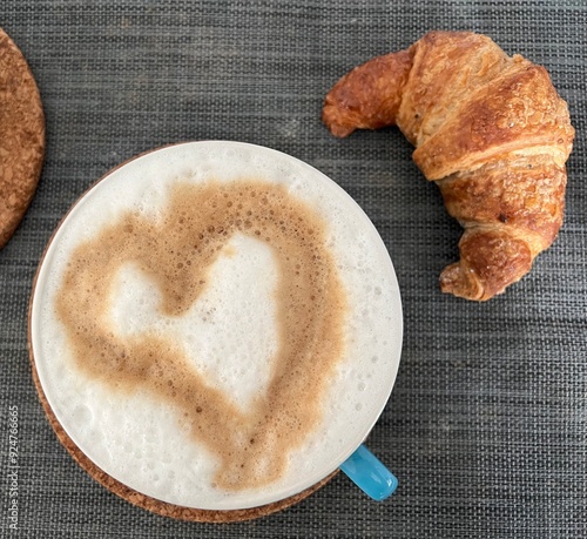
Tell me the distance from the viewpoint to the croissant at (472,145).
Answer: Roughly 26.6 cm.
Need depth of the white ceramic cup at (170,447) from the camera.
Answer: Approximately 25.4 cm.
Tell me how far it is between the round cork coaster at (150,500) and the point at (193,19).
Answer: About 15.0 cm.
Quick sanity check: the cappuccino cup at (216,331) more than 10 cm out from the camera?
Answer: Yep.
